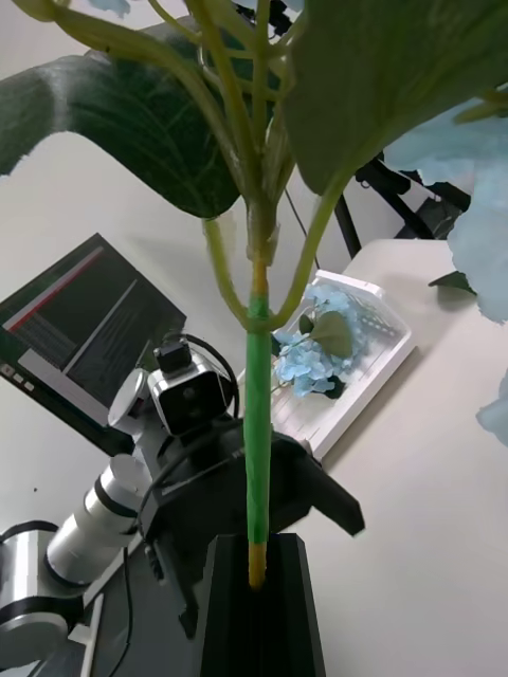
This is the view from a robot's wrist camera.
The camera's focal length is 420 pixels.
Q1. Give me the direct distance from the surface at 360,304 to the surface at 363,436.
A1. Straight line: 249 millimetres.

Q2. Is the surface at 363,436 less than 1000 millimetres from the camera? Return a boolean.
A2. true

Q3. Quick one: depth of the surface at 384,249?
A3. Roughly 970 millimetres from the viewpoint.

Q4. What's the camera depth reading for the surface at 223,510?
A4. It's 258 millimetres away.

